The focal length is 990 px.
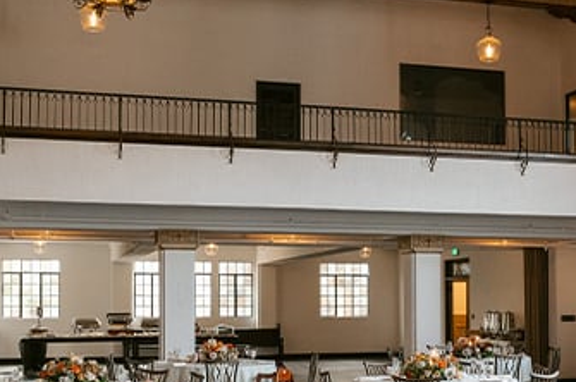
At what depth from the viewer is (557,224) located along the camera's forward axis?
15805 mm

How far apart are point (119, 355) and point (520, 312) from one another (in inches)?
407

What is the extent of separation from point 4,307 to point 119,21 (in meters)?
10.9

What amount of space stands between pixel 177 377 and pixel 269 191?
295 centimetres

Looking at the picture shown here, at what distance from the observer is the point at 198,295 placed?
1066 inches

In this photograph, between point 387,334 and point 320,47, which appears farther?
point 387,334

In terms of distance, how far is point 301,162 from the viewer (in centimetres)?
1411

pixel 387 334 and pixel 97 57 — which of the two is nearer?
pixel 97 57

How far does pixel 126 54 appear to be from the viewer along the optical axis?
17.4m

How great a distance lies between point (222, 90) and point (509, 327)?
7.88 meters

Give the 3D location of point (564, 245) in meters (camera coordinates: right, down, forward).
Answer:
(4.84, 0.93, 16.90)

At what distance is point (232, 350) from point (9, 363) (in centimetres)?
1371

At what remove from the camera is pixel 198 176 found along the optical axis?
1383 cm

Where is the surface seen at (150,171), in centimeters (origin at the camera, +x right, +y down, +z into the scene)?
(-182, -25, 1371)

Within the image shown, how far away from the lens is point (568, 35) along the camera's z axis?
18939 millimetres

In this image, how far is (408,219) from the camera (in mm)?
15146

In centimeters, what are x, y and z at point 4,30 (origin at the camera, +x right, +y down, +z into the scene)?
(-454, -258, 1710)

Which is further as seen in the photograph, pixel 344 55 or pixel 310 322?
pixel 310 322

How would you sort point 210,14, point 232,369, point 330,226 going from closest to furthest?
point 232,369
point 330,226
point 210,14

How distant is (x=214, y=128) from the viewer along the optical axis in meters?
17.7

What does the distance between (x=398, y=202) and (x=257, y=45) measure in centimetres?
498

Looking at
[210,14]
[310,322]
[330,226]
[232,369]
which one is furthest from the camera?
[310,322]

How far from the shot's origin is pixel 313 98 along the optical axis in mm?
18028
